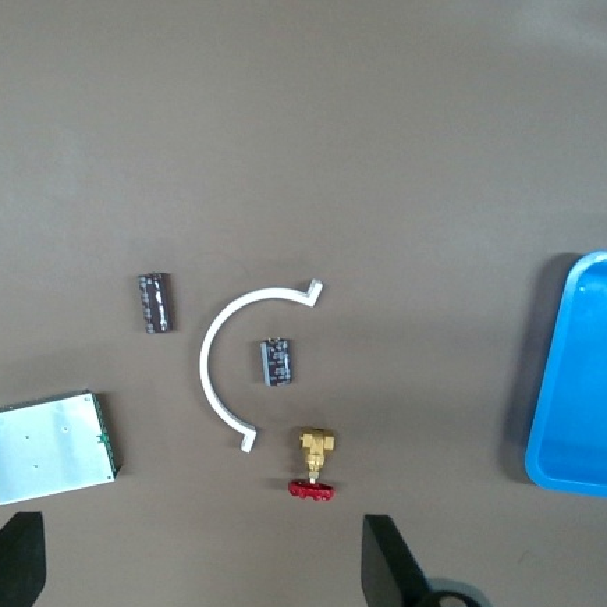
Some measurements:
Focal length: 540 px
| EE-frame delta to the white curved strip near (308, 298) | Right by 8.4 centimeters; up by 7.0 centimeters; forward by 40.6 centimeters |
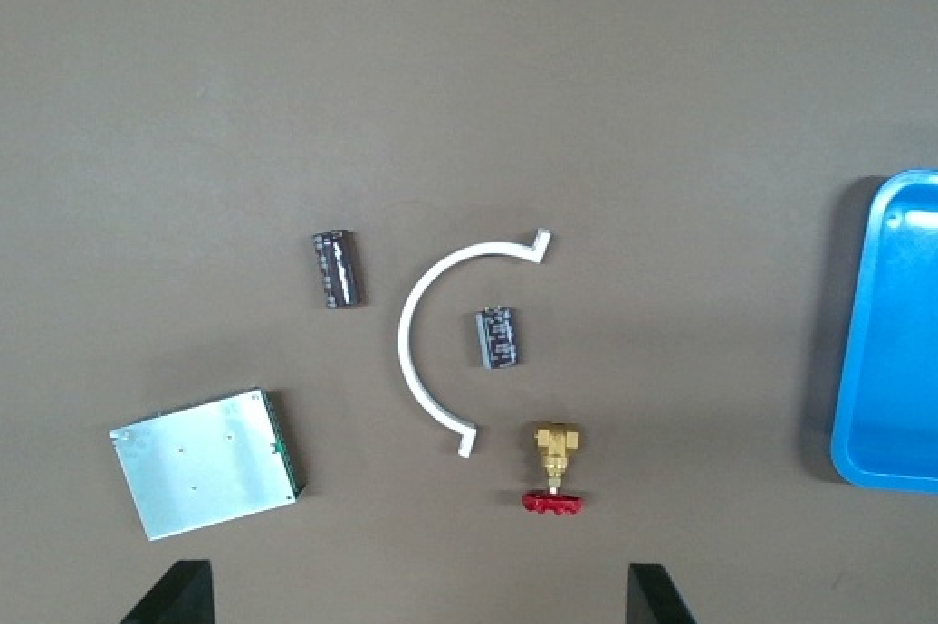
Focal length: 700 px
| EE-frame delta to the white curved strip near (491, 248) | Right by 3.2 centimeters; up by 9.8 centimeters; forward by 41.2 centimeters |
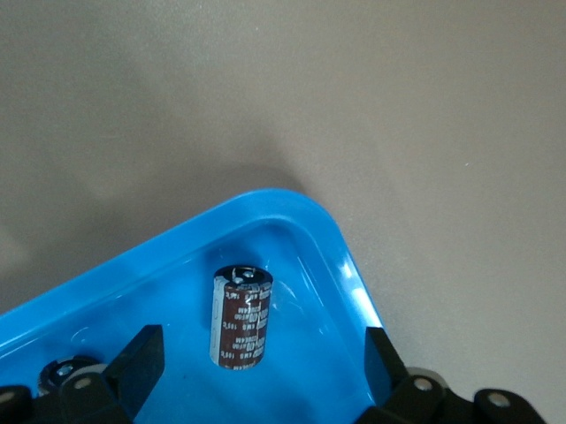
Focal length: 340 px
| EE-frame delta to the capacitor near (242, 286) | Left by 1.0 centimeters; up by 2.8 centimeters; forward by 0.2 centimeters |
